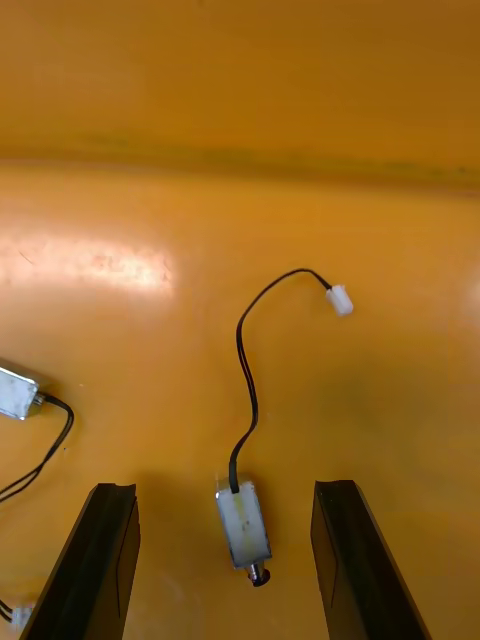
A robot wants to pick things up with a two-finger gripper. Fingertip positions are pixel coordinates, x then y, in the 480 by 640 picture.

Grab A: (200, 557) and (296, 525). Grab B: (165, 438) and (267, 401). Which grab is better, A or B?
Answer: A

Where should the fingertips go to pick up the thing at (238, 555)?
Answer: [[186, 543], [301, 509]]

